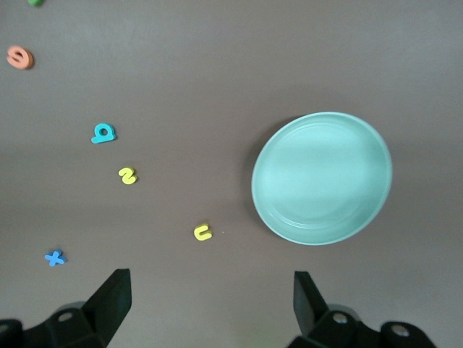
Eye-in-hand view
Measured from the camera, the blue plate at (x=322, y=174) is 41.3 cm away.
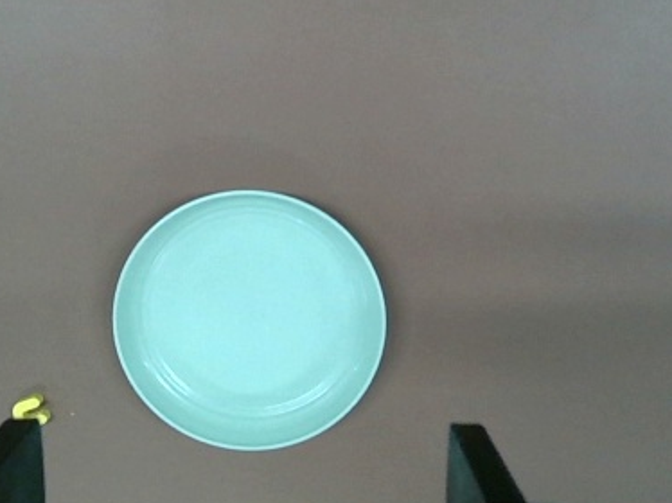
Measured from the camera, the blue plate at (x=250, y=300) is 52.2 cm away.
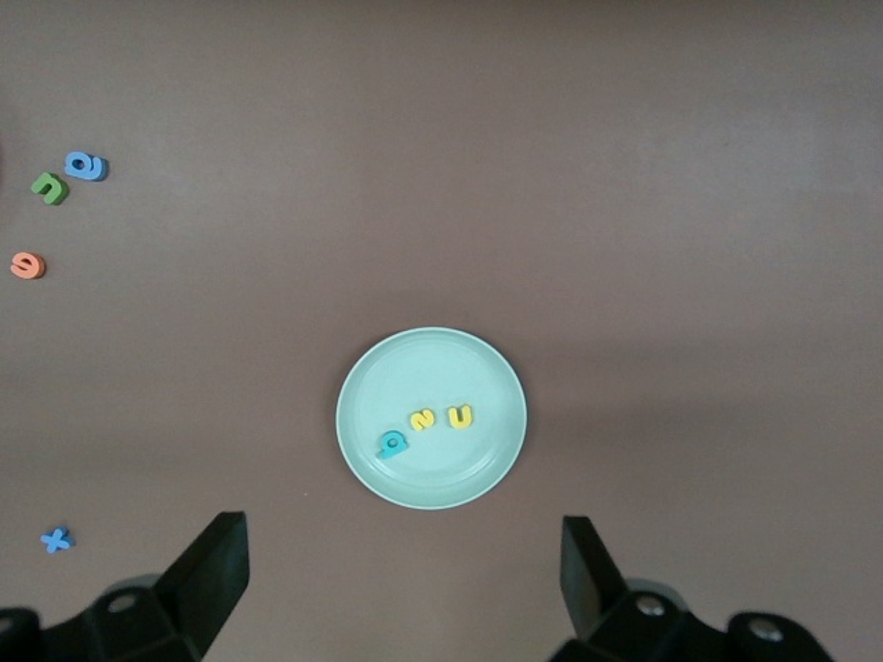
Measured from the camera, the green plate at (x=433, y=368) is 56.6 cm away.
